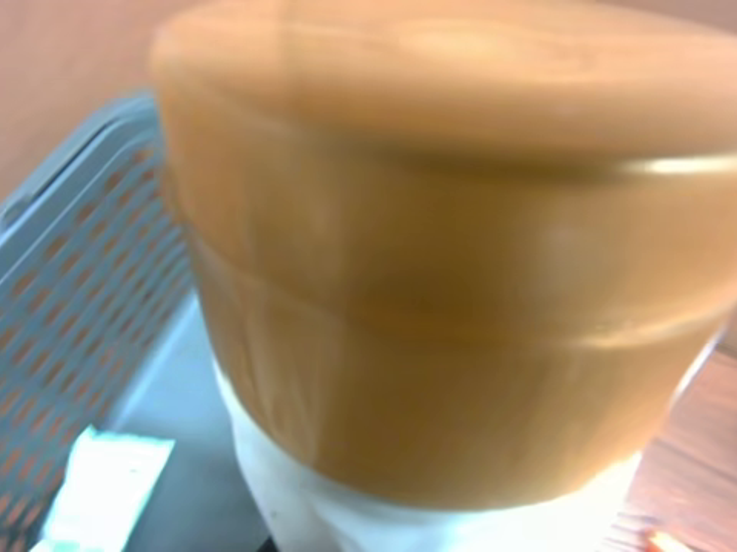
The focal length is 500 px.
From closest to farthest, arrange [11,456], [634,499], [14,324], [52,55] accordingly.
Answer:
[14,324], [11,456], [52,55], [634,499]

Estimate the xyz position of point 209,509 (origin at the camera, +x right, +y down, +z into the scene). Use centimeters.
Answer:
(-15.7, 23.2, 50.2)

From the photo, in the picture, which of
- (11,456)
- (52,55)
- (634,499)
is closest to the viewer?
(11,456)

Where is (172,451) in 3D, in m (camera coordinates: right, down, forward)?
(-0.202, 0.182, 0.528)

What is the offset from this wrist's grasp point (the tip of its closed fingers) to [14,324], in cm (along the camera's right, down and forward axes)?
(-28.9, 0.5, 32.1)

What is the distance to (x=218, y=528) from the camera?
49.4cm

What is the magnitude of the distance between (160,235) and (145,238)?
0.066ft

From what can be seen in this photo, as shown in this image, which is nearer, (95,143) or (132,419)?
(95,143)

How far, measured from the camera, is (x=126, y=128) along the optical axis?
452 millimetres

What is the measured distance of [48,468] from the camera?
490 millimetres

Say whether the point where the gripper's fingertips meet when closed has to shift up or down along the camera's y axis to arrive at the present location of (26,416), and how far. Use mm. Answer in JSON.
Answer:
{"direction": "down", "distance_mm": 88}

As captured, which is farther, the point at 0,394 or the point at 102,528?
the point at 102,528

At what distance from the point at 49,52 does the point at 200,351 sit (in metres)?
0.34

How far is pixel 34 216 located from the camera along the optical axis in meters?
0.40

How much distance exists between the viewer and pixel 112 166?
1.478 ft

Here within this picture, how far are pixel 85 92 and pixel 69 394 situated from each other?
0.992ft

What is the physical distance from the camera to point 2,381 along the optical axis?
419 mm

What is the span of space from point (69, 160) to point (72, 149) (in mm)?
10

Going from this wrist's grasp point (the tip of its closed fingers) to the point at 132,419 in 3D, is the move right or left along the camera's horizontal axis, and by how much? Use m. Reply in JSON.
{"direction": "left", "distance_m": 0.254}

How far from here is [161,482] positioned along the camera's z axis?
0.51m

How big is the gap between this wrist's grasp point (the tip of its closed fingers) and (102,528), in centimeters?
48.9

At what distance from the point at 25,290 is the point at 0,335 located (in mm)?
38

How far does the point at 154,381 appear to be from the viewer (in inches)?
22.23

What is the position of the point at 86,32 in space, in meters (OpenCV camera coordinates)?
(-0.263, -0.228, 0.483)

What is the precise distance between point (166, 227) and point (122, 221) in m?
0.06

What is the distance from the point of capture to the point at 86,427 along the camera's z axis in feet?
1.70
